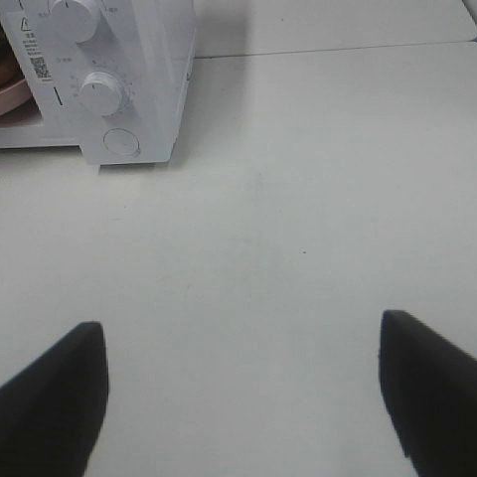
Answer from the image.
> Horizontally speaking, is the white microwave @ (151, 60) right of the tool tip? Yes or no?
no
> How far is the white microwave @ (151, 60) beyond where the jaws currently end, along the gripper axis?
Ignoring sideways offset, the white microwave @ (151, 60) is ahead of the fingertips along the tool axis by 15.1 inches.
